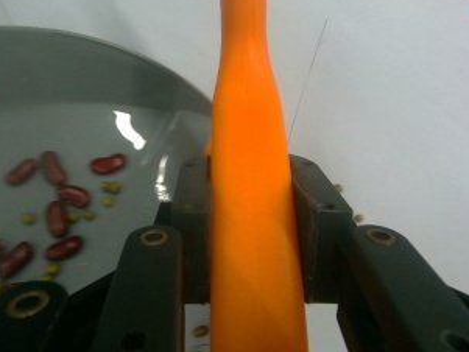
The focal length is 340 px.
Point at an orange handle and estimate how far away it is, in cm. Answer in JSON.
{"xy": [256, 293], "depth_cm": 7.5}
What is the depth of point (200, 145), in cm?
17.1
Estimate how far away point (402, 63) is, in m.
0.212
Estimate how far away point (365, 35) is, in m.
0.220
